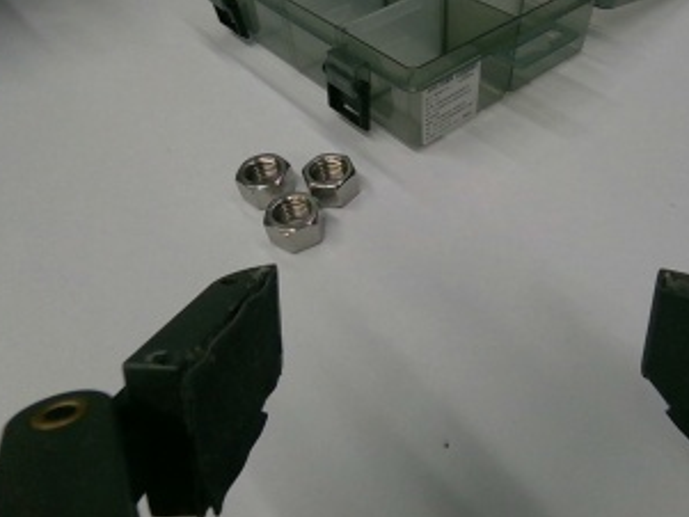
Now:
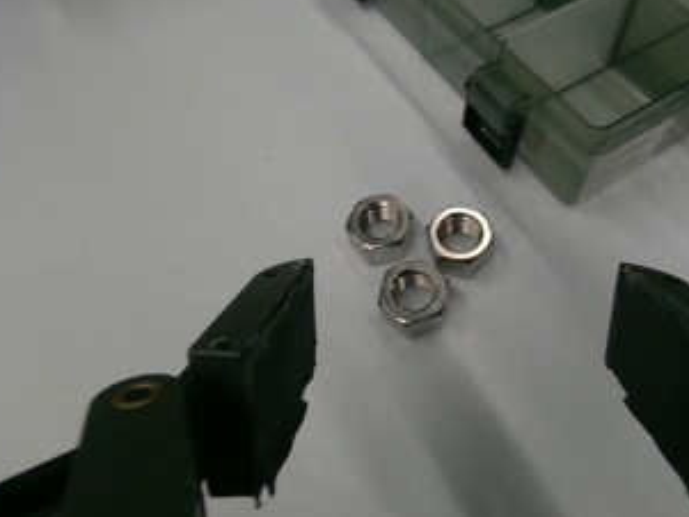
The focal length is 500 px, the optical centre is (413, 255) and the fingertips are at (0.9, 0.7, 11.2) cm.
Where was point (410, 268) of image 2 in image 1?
[289, 198]
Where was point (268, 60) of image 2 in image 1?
[169, 86]
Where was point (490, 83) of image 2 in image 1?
[339, 61]
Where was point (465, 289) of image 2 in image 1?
[339, 214]
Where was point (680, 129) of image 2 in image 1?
[495, 90]
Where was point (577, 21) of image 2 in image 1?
[405, 17]
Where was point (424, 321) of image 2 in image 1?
[302, 230]
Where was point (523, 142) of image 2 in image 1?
[373, 109]
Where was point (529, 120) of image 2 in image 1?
[372, 84]
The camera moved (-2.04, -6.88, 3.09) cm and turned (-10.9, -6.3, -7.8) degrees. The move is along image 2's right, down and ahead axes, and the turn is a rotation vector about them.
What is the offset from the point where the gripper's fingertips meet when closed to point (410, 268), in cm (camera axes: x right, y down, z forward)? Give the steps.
Match in image 1: (289, 198)
Lens distortion: small
With the camera's turn undone = (289, 198) rotated by (10.9, 6.3, 7.8) degrees = (358, 87)
Disparity in y = 87 − 268 = -181 px
Pixels from centre = 87 − 255 = -168 px
Depth = (focal length × move down − pixels from centre × move ahead) ÷ disparity = (500 × (-6.88) − (-168) × 3.09) ÷ (-181) = (-3440 − (-519.12)) ÷ (-181) = -2920.88 ÷ (-181) = 16.1 cm
Right of the camera = (x − centre x) × depth ÷ focal length = (410 − 413) × 16.1 ÷ 500 = -0.1 cm
Down from the camera = (y − centre y) × depth ÷ focal length = (268 − 255) × 16.1 ÷ 500 = 0.4 cm
Offset = (right, down, depth) − fingertips = (-0.1, 0.4, 16.1) − (0.9, 0.7, 11.2) = (-1.0, -0.3, 4.9) cm
Between the fingers? no
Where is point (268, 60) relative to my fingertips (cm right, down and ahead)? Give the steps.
Match in image 1: (169, 86)
Lens distortion: small
With the camera's turn undone = (169, 86) rotated by (10.9, 6.3, 7.8) degrees = (247, -48)
Disparity in y = -48 − 60 = -108 px
Pixels from centre = -48 − 255 = -303 px
Depth = (focal length × move down − pixels from centre × move ahead) ÷ disparity = (500 × (-6.88) − (-303) × 3.09) ÷ (-108) = (-3440 − (-936.27)) ÷ (-108) = -2503.73 ÷ (-108) = 23.2 cm
Right of the camera = (x − centre x) × depth ÷ focal length = (268 − 413) × 23.2 ÷ 500 = -6.7 cm
Down from the camera = (y − centre y) × depth ÷ focal length = (60 − 255) × 23.2 ÷ 500 = -9.0 cm
Offset = (right, down, depth) − fingertips = (-6.7, -9.0, 23.2) − (0.9, 0.7, 11.2) = (-7.6, -9.7, 12.0) cm
Between the fingers? no
